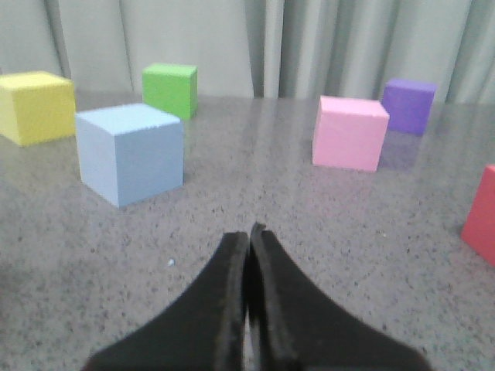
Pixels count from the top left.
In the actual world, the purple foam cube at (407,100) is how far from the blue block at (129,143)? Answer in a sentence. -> A string stretched from the purple foam cube at (407,100) to the blue block at (129,143) would measure 37.0 centimetres.
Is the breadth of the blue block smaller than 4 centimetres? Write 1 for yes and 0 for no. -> 0
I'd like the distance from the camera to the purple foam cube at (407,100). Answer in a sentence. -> Measured from the camera, the purple foam cube at (407,100) is 49.1 centimetres away.
